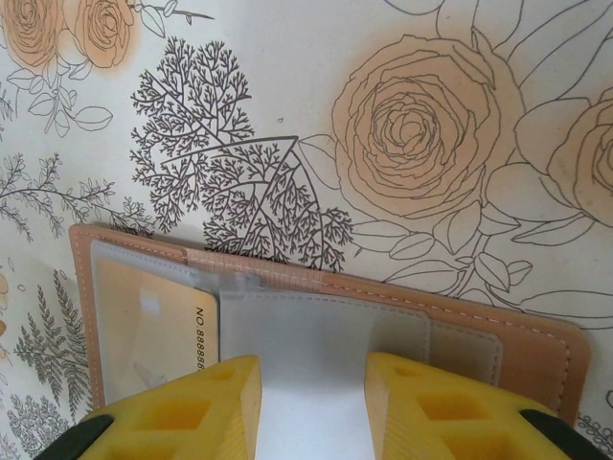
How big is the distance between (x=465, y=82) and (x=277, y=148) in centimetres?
4.7

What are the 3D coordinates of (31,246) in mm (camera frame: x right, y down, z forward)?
(-125, 8, 166)

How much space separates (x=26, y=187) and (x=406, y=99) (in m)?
0.162

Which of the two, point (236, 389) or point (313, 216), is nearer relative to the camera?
point (236, 389)

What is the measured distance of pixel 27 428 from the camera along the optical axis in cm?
20.4

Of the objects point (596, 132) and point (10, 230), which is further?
point (10, 230)

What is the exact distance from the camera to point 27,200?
160 millimetres

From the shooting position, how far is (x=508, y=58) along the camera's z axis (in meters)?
0.071

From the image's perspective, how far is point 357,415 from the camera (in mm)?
101

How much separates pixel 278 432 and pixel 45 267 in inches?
4.98

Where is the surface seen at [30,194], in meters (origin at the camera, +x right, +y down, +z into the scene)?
(-0.119, -0.015, 0.158)

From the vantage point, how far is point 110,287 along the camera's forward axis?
0.417 ft

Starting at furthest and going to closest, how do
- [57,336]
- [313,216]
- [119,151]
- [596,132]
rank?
[57,336]
[119,151]
[313,216]
[596,132]

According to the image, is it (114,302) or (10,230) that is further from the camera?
(10,230)

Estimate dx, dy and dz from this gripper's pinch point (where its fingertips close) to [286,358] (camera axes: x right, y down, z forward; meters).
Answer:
(-0.007, 0.000, 0.011)

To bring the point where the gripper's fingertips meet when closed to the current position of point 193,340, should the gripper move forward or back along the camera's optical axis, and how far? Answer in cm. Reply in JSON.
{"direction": "forward", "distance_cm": 1.9}

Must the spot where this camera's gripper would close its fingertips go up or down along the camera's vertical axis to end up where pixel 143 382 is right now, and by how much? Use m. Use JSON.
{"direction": "down", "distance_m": 0.018}

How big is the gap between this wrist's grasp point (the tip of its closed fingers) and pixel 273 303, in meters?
0.021

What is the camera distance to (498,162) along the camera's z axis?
0.247 ft

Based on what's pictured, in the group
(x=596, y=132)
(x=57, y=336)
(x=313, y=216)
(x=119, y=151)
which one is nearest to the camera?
(x=596, y=132)

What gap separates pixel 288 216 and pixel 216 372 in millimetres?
42

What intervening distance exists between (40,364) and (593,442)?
0.722ft

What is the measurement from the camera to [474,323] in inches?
3.23

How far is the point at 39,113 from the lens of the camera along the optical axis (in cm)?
14.4

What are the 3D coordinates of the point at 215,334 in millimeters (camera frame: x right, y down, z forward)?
(-27, 31, 108)

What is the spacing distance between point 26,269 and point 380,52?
0.182 m

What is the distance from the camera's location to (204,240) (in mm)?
116
